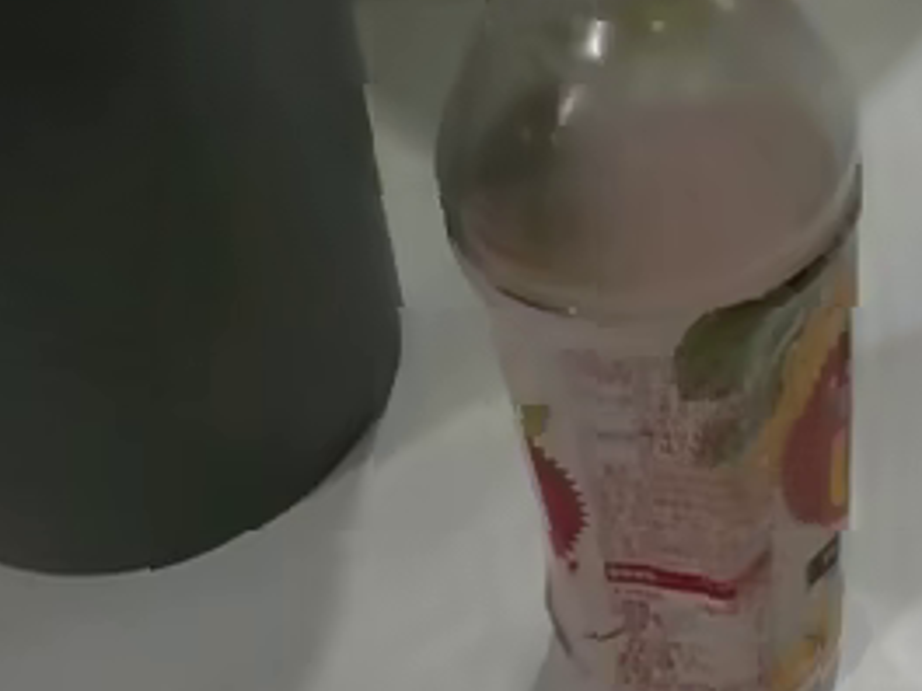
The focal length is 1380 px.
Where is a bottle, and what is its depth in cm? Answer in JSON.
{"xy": [651, 253], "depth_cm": 19.9}
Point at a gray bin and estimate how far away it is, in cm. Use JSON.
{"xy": [19, 109], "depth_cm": 24.9}
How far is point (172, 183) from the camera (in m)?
0.28
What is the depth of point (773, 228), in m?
0.20
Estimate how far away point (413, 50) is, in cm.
49.1
